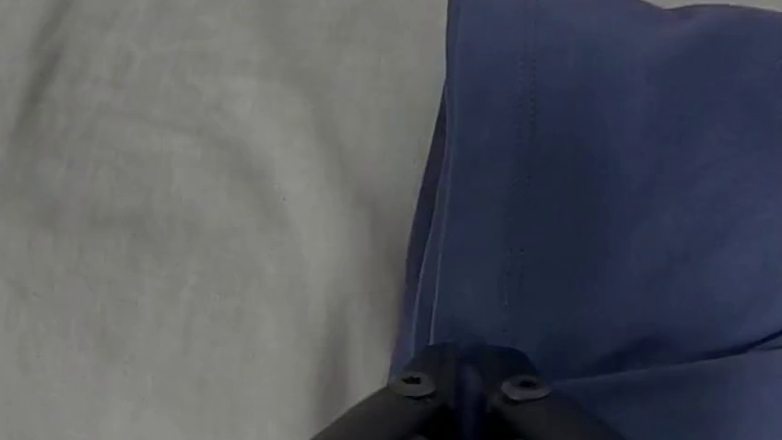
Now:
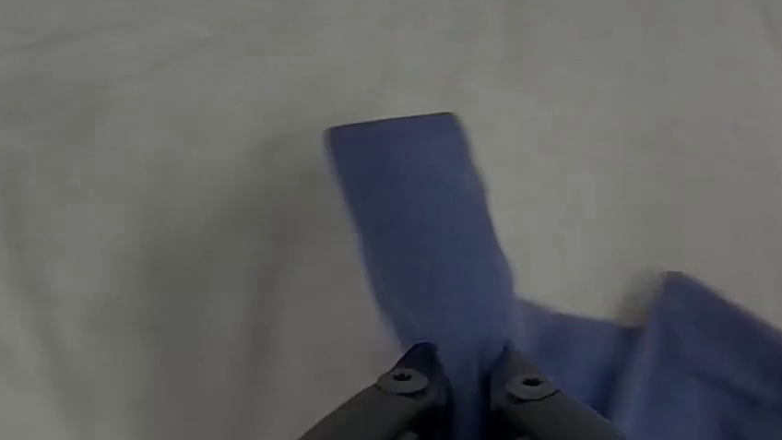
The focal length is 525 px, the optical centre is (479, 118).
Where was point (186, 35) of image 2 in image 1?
out of view
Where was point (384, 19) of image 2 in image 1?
out of view
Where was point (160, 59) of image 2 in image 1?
out of view
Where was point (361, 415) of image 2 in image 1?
on the gripper
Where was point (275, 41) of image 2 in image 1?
out of view
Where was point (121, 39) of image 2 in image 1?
out of view
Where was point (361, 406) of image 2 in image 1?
on the gripper
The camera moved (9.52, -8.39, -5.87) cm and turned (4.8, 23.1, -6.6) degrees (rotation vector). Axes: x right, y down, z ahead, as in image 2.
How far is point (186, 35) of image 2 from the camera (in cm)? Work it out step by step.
Match in image 1: out of view, so can't triangulate
Depth ≈ 30.8 cm
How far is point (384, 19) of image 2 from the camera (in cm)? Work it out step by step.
Match in image 1: out of view, so can't triangulate
Depth ≈ 38.7 cm
